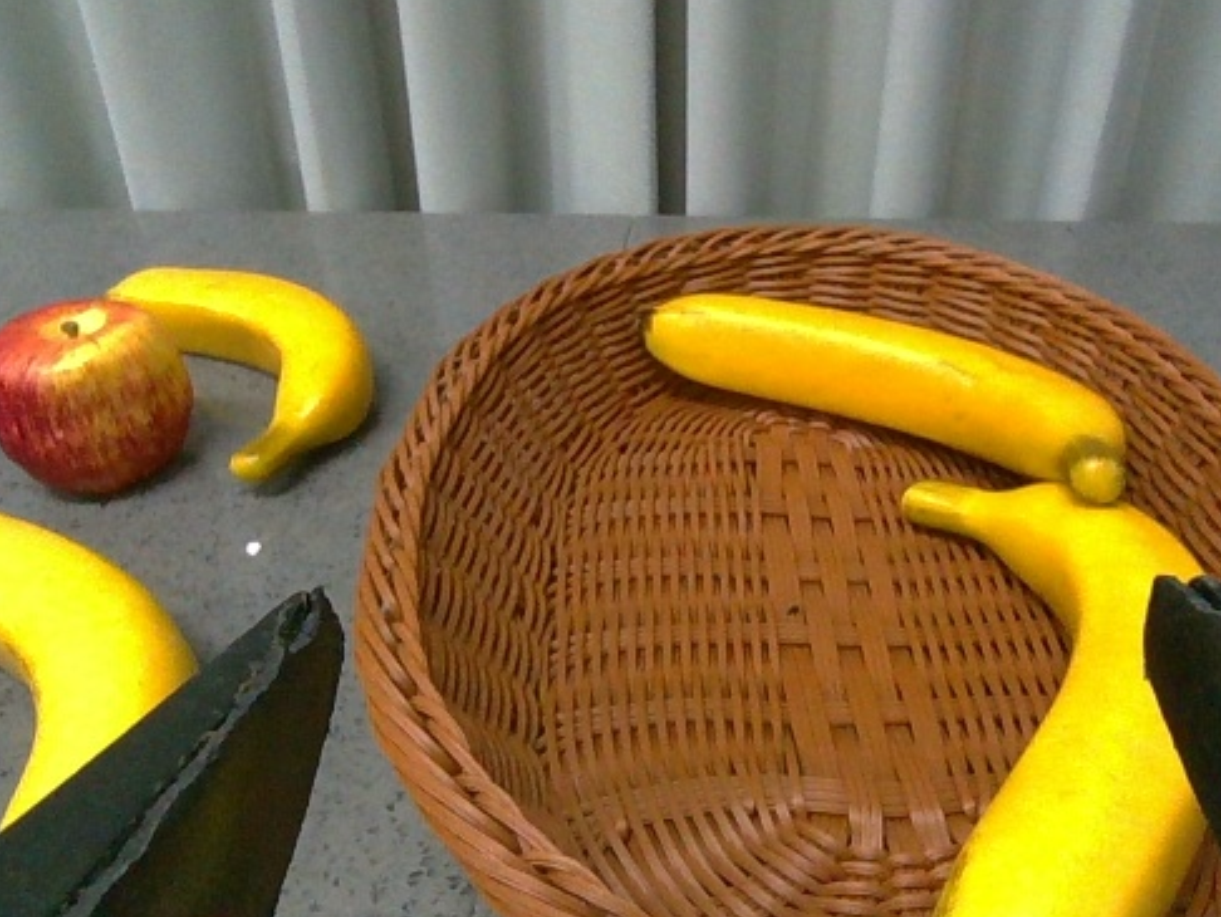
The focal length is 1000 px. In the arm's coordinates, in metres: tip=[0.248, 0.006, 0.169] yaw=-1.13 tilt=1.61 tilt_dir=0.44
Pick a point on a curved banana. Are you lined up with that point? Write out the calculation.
Curved banana: pixel (1069, 749)
Going straight down, the gripper lands: below the image
Gap right in the image ≈ 0.088 m
Gap up in the image ≈ 0.083 m
Image right, in the arm's axes = (cos(yaw), sin(yaw)) = (cos(-1.13), sin(-1.13)) = (0.427, -0.904)
Image up, in the arm's axes = (-sin(yaw), cos(yaw)) = (0.904, 0.427)
Move = gap right × image right + gap up × image up = 0.088 × (0.427, -0.904) + 0.083 × (0.904, 0.427) = (0.113, -0.044) m
Goal = tip + move = (0.248, 0.006) + (0.113, -0.044) = (0.361, -0.038) m
Distance to move = √(0.113² + (-0.044)²) = 0.121 m
Lined up (within 0.02 m)? 0.121 ≥ 0.02, so no
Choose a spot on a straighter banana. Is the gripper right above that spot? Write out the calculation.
Straighter banana: pixel (883, 380)
Going straight down, the gripper lands: below the image
Gap right in the image ≈ 0.082 m
Gap up in the image ≈ 0.250 m
Image right, in the arm's axes = (cos(yaw), sin(yaw)) = (cos(-1.13), sin(-1.13)) = (0.427, -0.904)
Image up, in the arm's axes = (-sin(yaw), cos(yaw)) = (0.904, 0.427)
Move = gap right × image right + gap up × image up = 0.082 × (0.427, -0.904) + 0.250 × (0.904, 0.427) = (0.261, 0.033) m
Goal = tip + move = (0.248, 0.006) + (0.261, 0.033) = (0.509, 0.039) m
Distance to move = √(0.261² + 0.033²) = 0.263 m
Lined up (within 0.02 m)? 0.263 ≥ 0.02, so no
